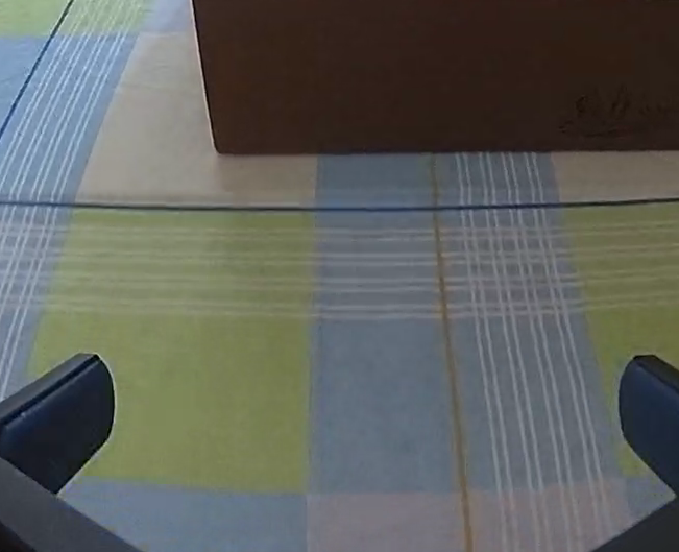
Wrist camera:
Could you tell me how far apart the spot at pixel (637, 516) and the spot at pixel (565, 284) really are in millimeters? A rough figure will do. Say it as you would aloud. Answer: One hundred thirty-eight millimetres
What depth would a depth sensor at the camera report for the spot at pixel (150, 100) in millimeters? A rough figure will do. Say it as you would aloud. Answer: Five hundred seven millimetres
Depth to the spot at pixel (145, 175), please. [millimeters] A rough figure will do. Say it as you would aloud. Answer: Four hundred sixty-seven millimetres
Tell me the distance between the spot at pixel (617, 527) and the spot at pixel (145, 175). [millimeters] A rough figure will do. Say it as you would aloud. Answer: Three hundred thirty-three millimetres
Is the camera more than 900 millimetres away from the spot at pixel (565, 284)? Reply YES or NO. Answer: NO
